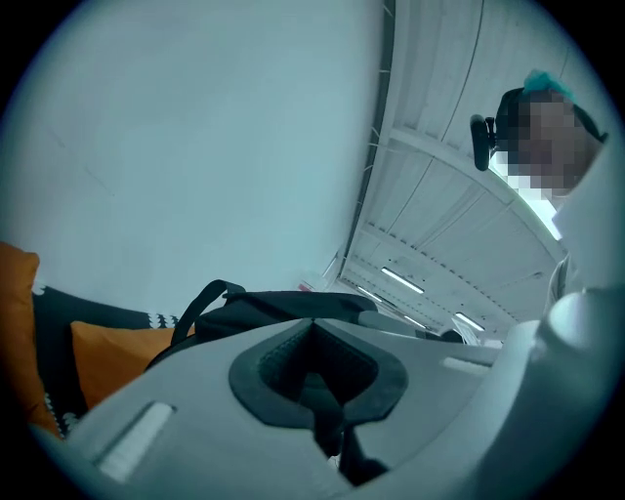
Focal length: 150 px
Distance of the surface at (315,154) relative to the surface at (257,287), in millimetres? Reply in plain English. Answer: In the real scene, the surface at (257,287) and the surface at (315,154) are separated by 934 mm, point to point.
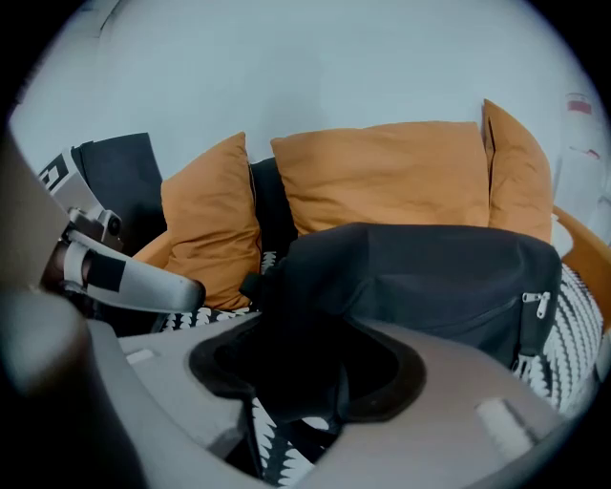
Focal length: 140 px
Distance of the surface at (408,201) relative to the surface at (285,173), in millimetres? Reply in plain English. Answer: In the real scene, the surface at (285,173) and the surface at (408,201) are separated by 243 mm, point to point.
